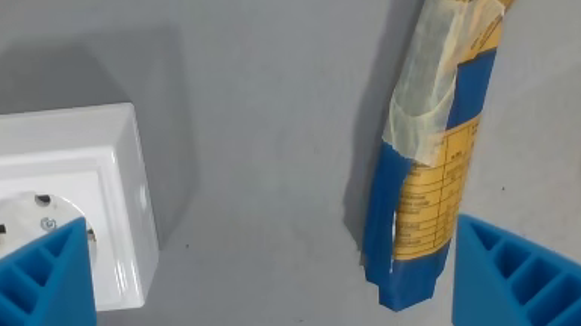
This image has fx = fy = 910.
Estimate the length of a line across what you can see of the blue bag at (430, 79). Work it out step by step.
Real size ~ 3.2 cm
Opposite edges: (401, 70), (484, 97)
Apparent size = sqrt((484 - 401)**2 + (97 - 70)**2) = 87 px
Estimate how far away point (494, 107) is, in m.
0.34
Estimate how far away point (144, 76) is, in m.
0.34
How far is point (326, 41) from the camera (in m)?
0.33
